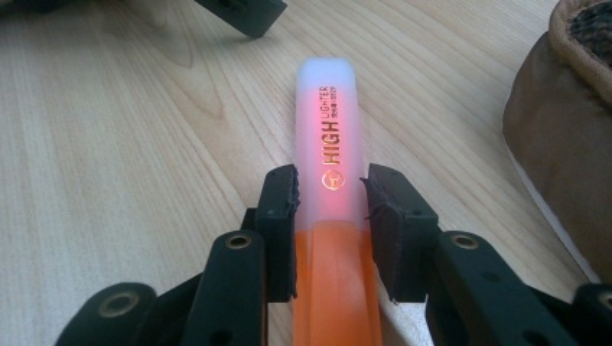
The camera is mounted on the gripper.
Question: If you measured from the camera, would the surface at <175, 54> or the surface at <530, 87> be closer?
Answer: the surface at <530, 87>

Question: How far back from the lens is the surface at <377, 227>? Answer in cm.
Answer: approximately 8.1 centimetres

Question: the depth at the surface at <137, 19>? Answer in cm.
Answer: approximately 18.1 centimetres

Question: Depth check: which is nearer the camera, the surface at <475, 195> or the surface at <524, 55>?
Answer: the surface at <475, 195>

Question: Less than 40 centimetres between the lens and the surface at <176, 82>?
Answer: yes

